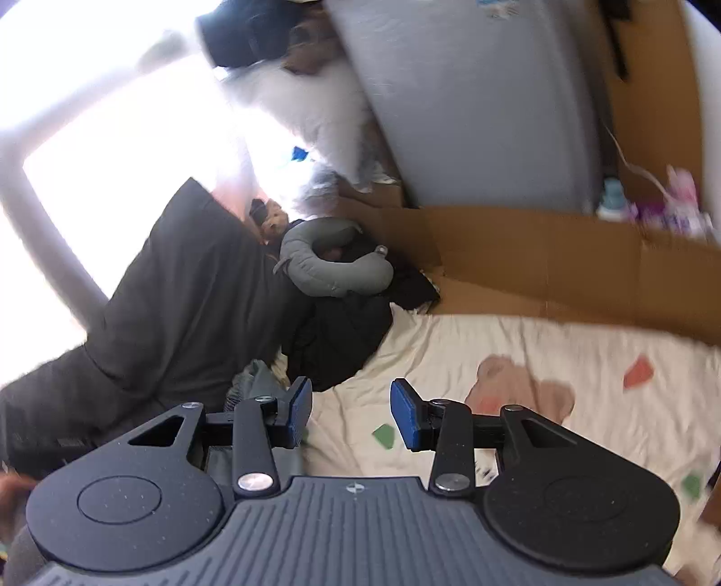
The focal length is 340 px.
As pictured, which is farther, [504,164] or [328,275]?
[328,275]

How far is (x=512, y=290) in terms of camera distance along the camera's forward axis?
72.5cm

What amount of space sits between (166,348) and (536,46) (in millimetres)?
938

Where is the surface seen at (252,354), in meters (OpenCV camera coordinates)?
(-0.257, 0.114, 0.782)

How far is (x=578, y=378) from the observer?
490 millimetres

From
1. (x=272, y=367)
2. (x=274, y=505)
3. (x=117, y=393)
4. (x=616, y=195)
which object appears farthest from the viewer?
(x=272, y=367)

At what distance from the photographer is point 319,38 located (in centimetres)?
56.9

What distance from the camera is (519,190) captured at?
0.582 m

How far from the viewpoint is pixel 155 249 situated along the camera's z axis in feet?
2.230

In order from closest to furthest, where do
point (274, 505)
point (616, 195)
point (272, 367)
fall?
point (274, 505), point (616, 195), point (272, 367)

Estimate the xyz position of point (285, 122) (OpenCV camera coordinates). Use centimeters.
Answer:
(-17.6, -44.5, 71.5)

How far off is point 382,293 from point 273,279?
26.4 centimetres

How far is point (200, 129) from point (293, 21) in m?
0.361

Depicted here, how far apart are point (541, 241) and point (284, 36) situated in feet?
2.389

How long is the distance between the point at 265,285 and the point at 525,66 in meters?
0.722

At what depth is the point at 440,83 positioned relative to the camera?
524 millimetres

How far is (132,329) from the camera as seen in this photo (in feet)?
2.068

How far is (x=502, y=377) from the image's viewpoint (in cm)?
56.7

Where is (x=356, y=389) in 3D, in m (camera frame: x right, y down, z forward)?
(-0.004, 0.168, 0.677)

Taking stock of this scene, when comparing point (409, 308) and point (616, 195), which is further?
point (409, 308)

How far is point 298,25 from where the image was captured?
0.541m

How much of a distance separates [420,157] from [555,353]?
503mm

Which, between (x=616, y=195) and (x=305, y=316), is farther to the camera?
(x=305, y=316)
